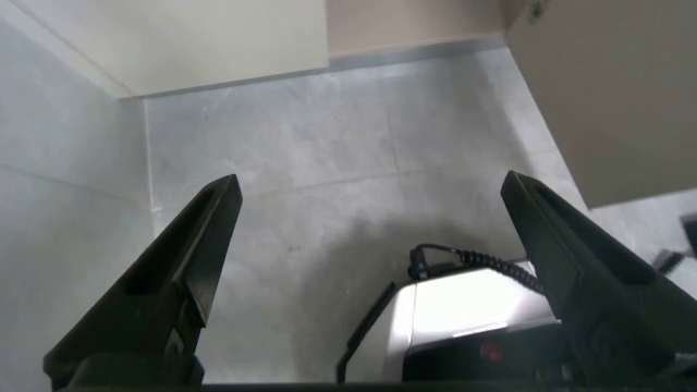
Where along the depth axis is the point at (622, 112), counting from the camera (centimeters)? 53.1 cm
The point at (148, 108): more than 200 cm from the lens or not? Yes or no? no
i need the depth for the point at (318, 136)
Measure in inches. 31.9 in
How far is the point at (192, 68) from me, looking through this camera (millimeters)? 635 mm
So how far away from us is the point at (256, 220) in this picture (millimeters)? 772 mm
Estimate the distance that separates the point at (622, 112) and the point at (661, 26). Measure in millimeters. 121 mm
